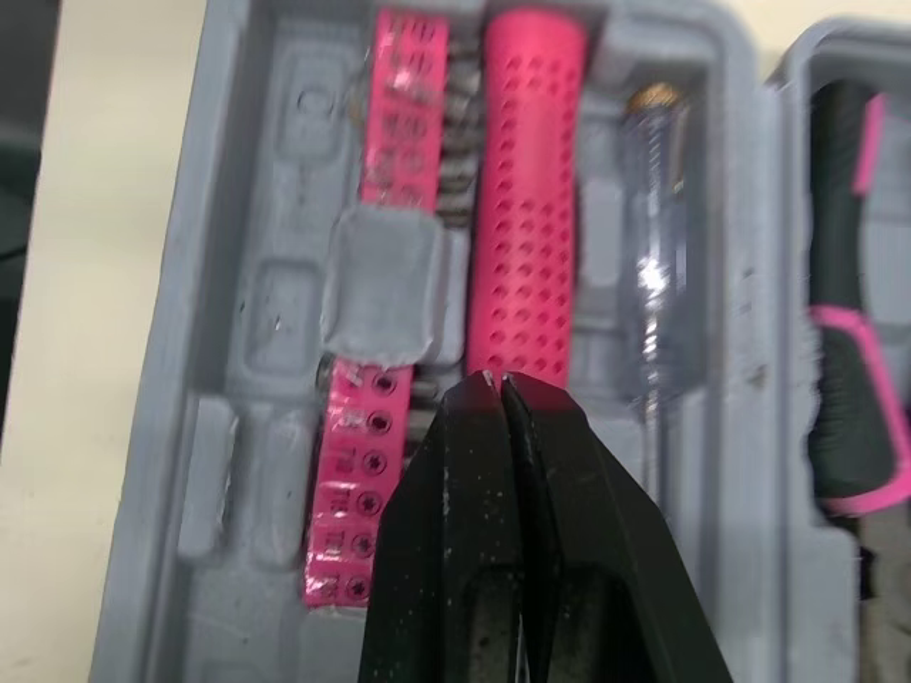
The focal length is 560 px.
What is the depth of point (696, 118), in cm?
12.3
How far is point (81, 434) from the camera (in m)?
0.121
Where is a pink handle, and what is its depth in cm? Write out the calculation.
Position in the image: (525, 185)
Edges: (480, 192), (574, 198)
Span in pixels = √((574 - 480)² + (198 - 192)²) = 94 px
True span ≈ 2.0 cm
Depth = focal length × true span / span in pixels = 560 × 2.0 / 94 = 11.9 cm
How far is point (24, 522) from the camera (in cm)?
11.7
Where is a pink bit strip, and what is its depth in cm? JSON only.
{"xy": [373, 414], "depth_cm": 10.8}
